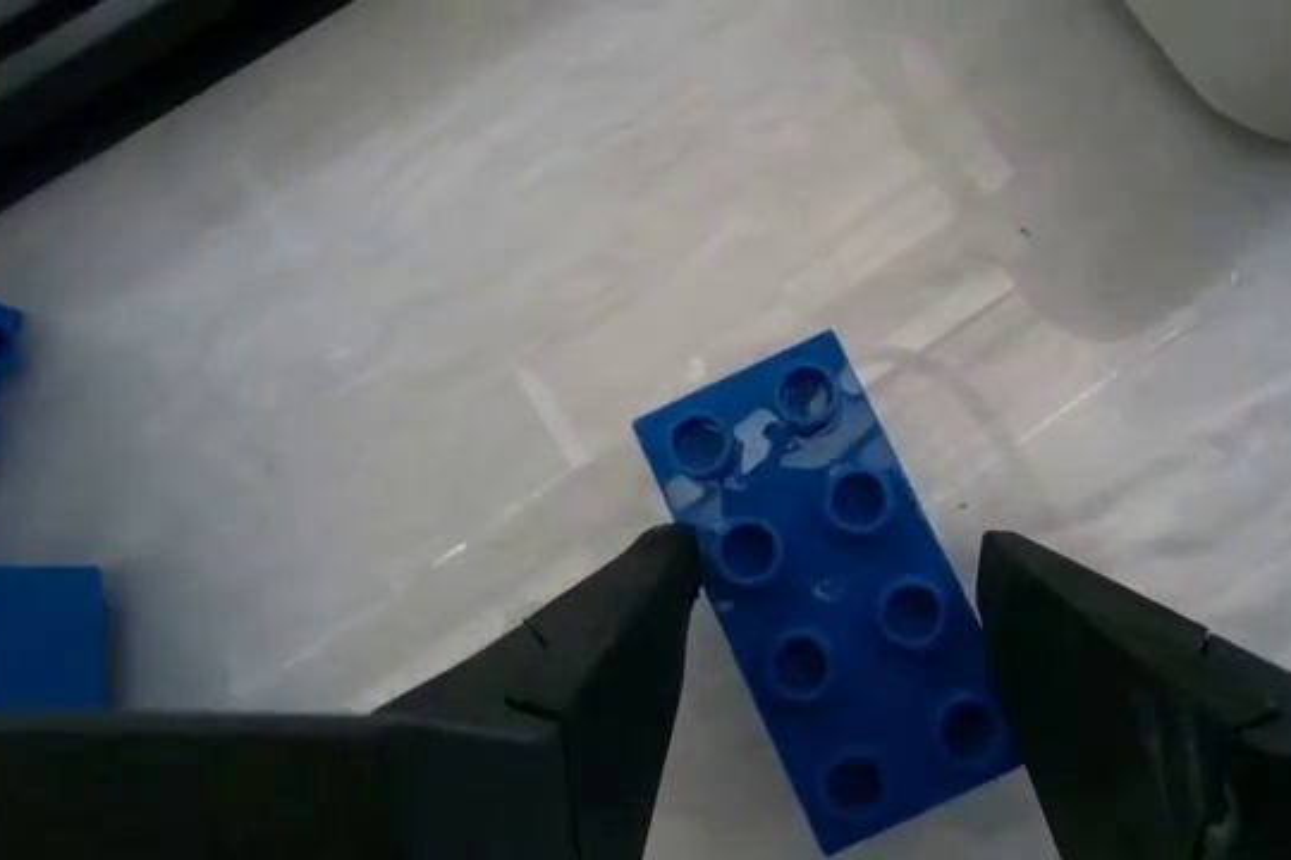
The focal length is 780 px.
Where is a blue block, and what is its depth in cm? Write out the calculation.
Position in the image: (837, 600)
Edges: (734, 373), (931, 806)
Size in pixels = √((931 - 734)² + (806 - 373)²) = 476 px
Real size ≈ 6.2 cm
Distance = focal length · real size / size in pixels = 780 · 6.2 / 476 = 10.2 cm
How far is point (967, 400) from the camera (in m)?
0.125
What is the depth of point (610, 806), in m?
0.072
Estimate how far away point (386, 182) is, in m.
0.136
